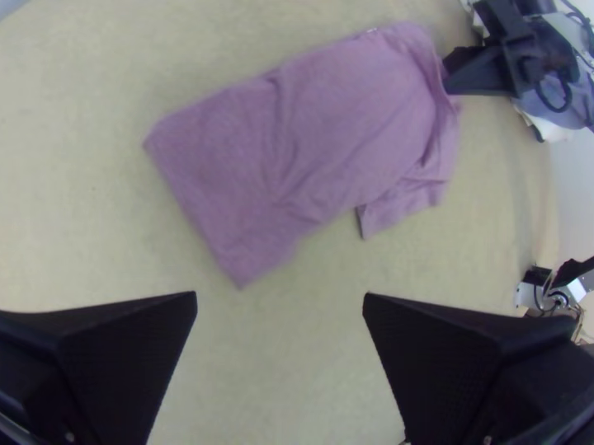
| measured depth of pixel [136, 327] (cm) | 6 |
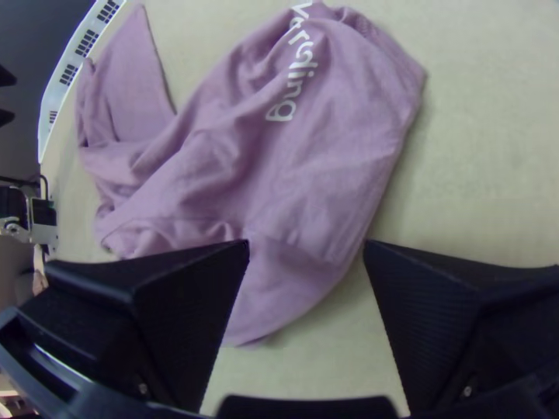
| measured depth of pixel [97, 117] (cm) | 27 |
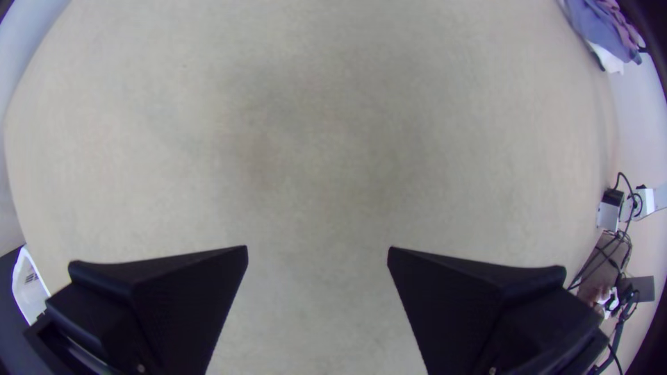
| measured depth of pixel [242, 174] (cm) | 15 |
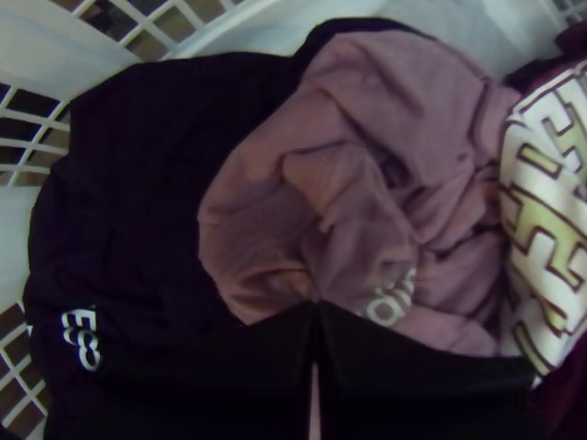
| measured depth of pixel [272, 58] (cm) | 15 |
